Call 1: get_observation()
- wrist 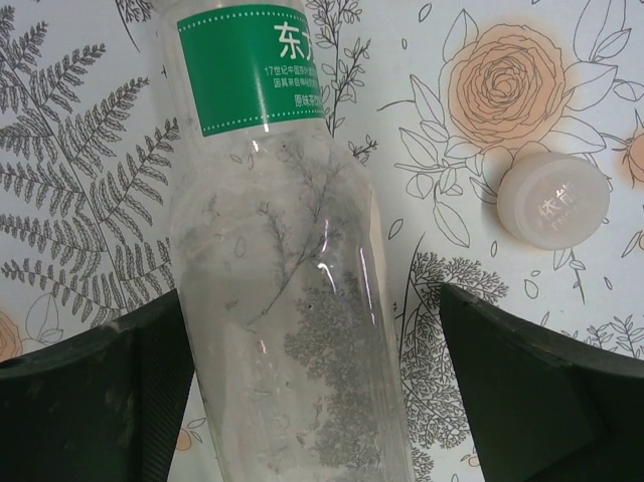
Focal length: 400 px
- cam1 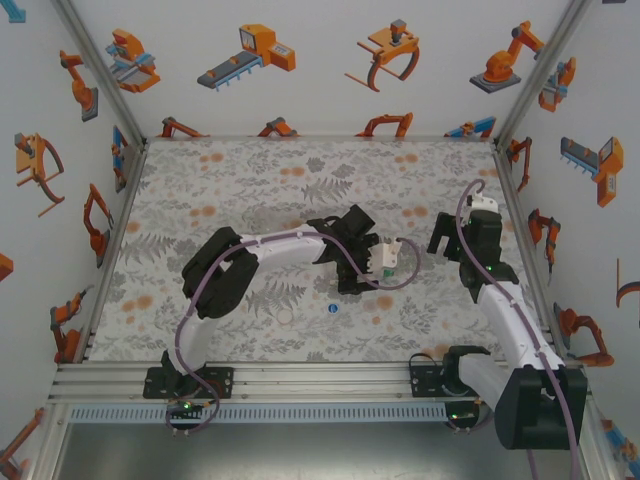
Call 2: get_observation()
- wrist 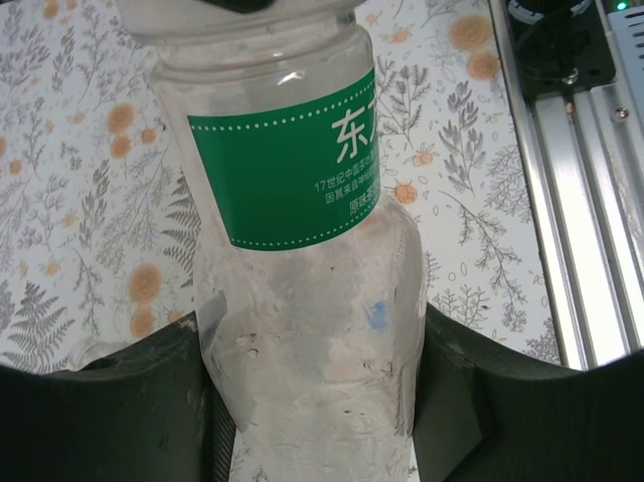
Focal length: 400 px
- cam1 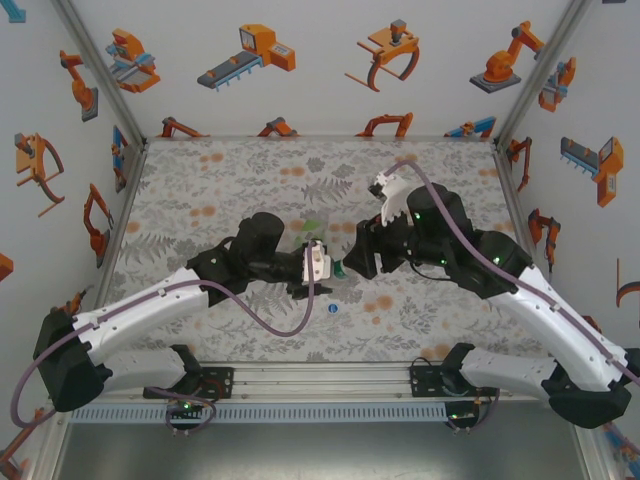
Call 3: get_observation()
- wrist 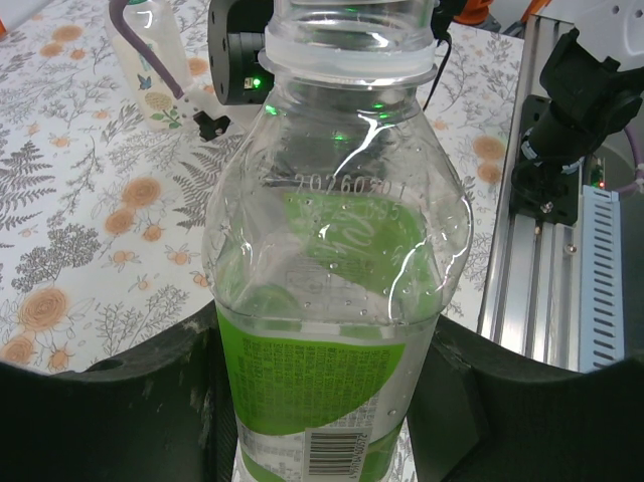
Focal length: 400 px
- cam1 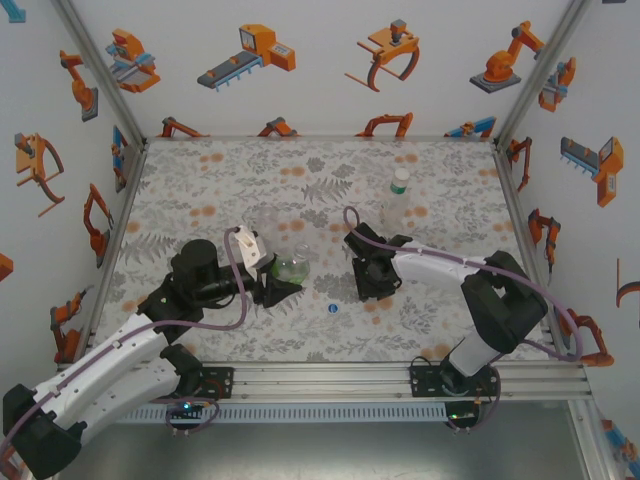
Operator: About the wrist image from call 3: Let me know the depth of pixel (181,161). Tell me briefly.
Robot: Close to 45.1 centimetres.
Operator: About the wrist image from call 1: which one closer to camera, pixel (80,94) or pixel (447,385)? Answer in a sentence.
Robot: It's pixel (80,94).
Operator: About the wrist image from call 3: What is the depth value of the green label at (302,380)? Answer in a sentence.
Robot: The green label at (302,380) sits about 8.5 centimetres away.
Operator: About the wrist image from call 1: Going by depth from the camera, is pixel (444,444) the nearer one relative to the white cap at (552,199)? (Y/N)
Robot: N
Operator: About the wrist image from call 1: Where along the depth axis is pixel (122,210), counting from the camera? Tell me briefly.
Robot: 15.2 centimetres.
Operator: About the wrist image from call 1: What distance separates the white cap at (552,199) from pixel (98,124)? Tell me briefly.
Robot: roughly 16.0 centimetres
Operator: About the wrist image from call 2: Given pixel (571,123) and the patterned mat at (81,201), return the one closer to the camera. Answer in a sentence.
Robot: Pixel (571,123) is in front.
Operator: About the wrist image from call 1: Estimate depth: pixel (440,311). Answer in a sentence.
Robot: It's about 14.0 centimetres away.
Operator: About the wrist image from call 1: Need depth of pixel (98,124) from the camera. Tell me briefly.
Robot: Depth: 14.3 centimetres.
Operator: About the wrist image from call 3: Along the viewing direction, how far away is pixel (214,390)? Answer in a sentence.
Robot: The camera is 9.6 centimetres from pixel (214,390).
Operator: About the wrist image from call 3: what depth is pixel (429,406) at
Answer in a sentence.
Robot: The depth is 9.4 centimetres.
